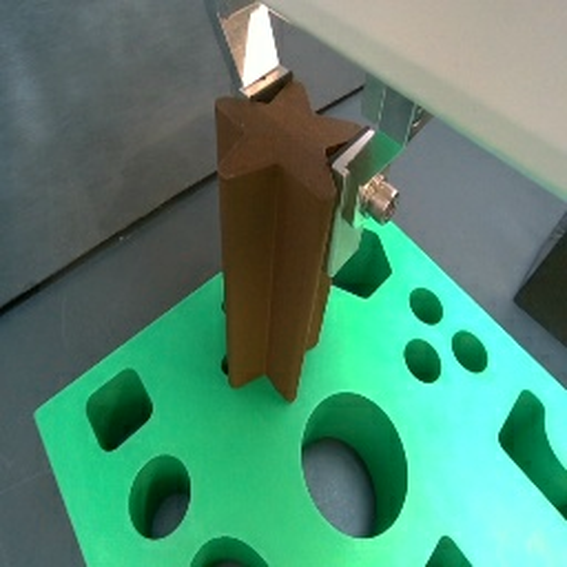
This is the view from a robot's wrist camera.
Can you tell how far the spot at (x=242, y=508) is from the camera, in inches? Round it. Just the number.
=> 6
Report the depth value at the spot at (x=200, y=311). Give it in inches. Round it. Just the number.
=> 8
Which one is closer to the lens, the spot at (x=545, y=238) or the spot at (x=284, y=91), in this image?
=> spot at (x=284, y=91)
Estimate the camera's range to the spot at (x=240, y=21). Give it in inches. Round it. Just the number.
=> 5
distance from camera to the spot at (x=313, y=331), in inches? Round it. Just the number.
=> 7
